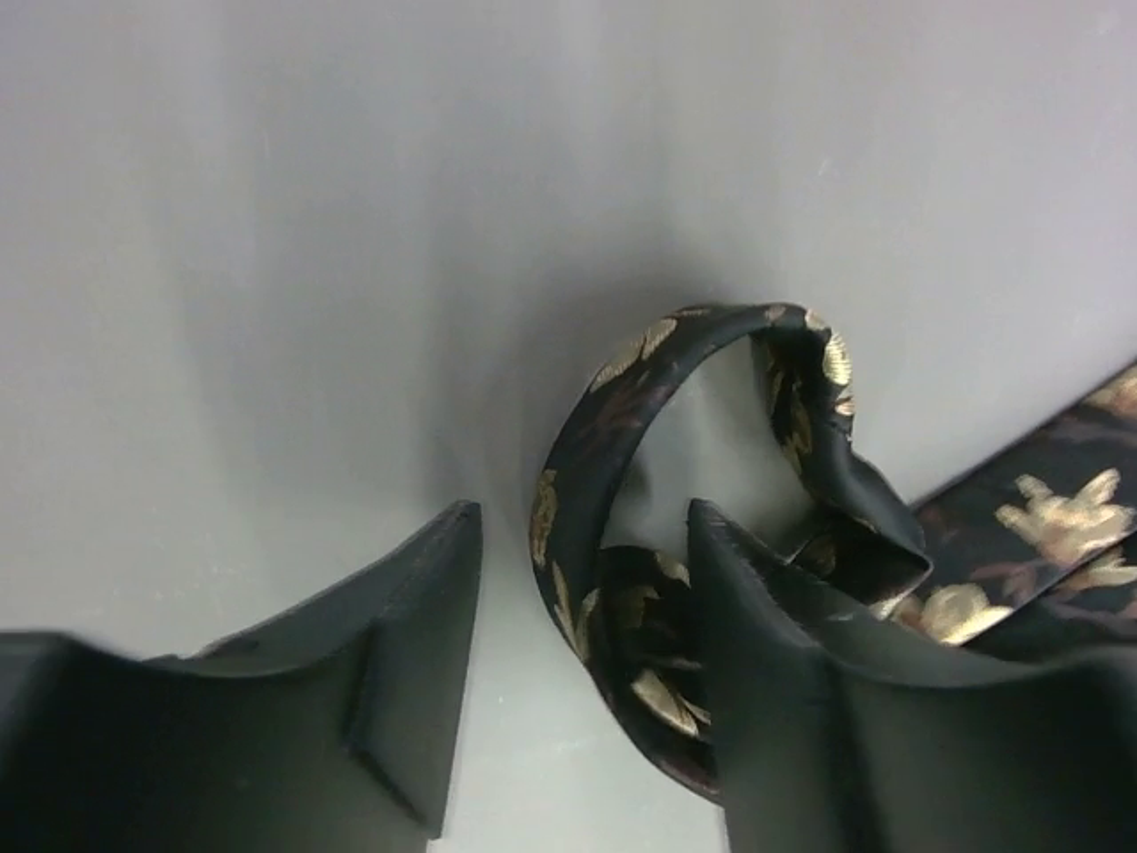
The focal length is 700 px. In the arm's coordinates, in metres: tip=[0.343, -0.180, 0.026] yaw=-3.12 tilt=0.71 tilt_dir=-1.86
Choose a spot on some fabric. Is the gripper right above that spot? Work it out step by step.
Fabric: pixel (1024, 534)
Spot straight below the gripper: (582, 516)
Error right in the picture ≈ 0.110 m
Error up in the picture ≈ -0.011 m
Picture right, in the arm's axes = (cos(yaw), sin(yaw)) = (cos(-3.12), sin(-3.12)) = (-1.000, -0.022)
Picture up, in the arm's axes = (-sin(yaw), cos(yaw)) = (0.022, -1.000)
Move = error right × picture right + error up × picture up = 0.110 × (-1.000, -0.022) + (-0.011) × (0.022, -1.000) = (-0.110, 0.009) m
Target = tip + move = (0.343, -0.180) + (-0.110, 0.009) = (0.233, -0.171) m
Distance to move = √((-0.110)² + 0.009²) = 0.110 m
Lined up (within 0.02 m)? 0.110 ≥ 0.02, so no
